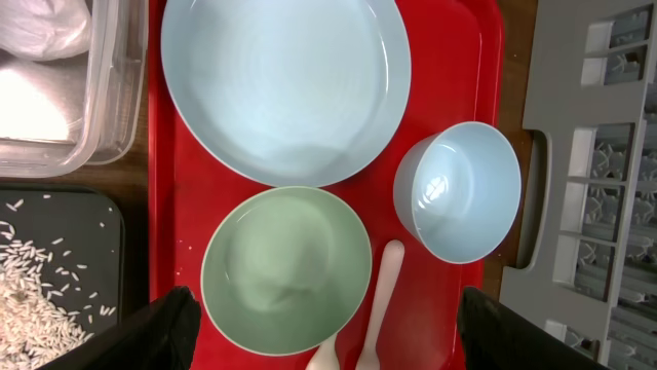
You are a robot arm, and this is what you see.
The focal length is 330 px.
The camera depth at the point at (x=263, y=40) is 24.4cm.
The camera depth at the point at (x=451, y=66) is 31.1cm.
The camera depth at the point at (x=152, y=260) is 22.3cm.
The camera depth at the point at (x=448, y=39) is 30.6cm.
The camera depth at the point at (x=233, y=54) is 23.8cm.
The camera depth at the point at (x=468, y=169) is 32.4cm.
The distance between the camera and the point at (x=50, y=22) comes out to 16.9cm.
